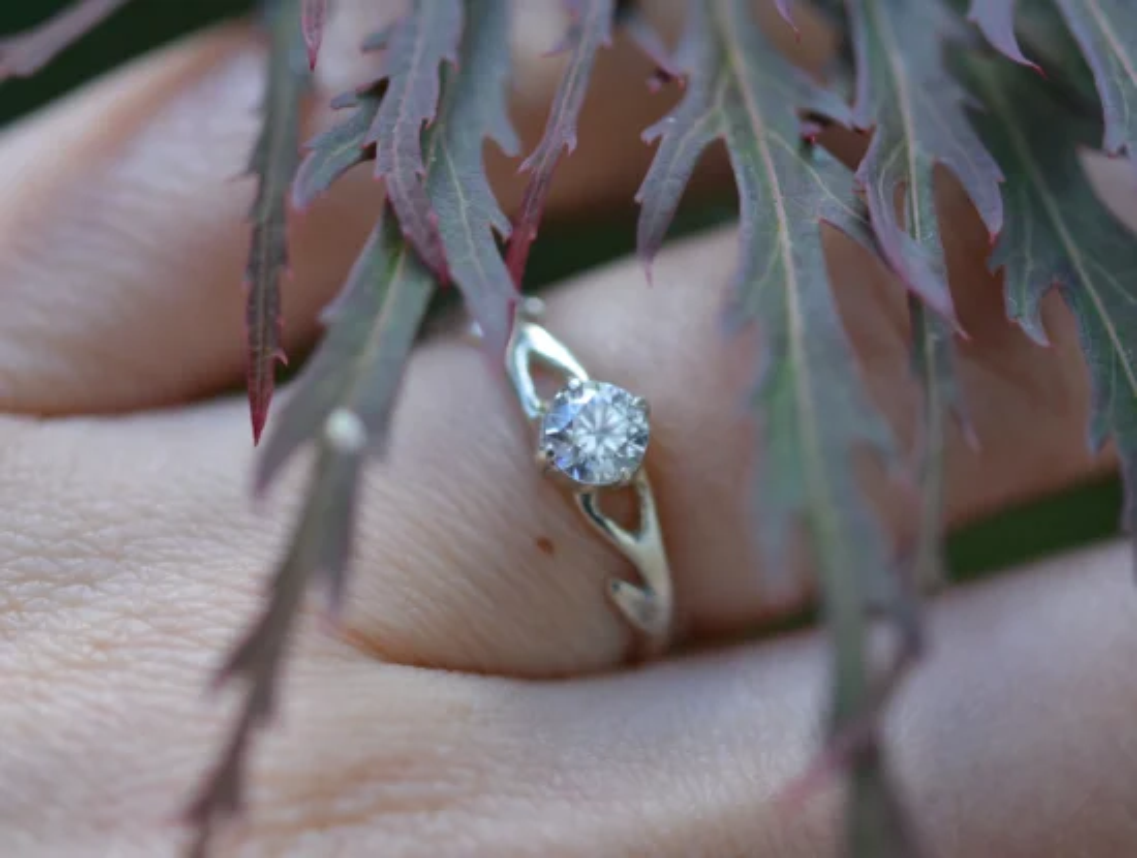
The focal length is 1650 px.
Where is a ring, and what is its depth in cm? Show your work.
Location: (596, 464)
Edge pixels: (526, 298), (666, 646)
Apparent size = √((666 - 526)² + (646 - 298)²) = 375 px
Physical size ≈ 1.9 cm
Depth = focal length · physical size / apparent size = 1650 · 1.9 / 375 = 8.4 cm
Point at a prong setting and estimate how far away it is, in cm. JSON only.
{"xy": [594, 433], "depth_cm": 8.1}
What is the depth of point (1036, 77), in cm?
8.3
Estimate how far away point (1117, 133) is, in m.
0.073
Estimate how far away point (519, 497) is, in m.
0.085
